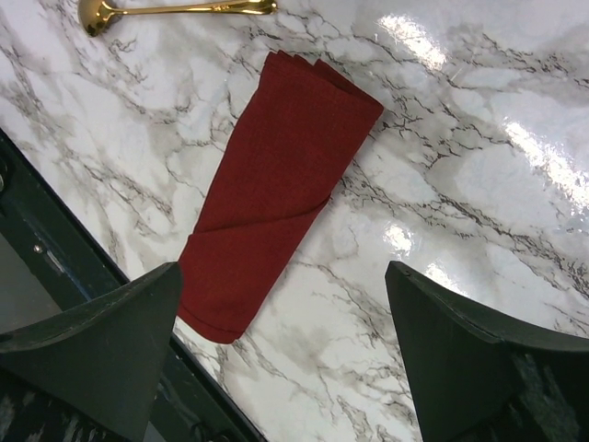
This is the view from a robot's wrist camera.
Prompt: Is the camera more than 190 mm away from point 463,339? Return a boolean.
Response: False

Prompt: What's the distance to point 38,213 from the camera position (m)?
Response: 0.452

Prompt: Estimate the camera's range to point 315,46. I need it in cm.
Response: 25.3

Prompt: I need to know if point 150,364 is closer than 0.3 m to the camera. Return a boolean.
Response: True

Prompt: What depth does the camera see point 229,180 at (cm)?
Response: 28.6

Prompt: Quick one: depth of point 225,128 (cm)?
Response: 30.2

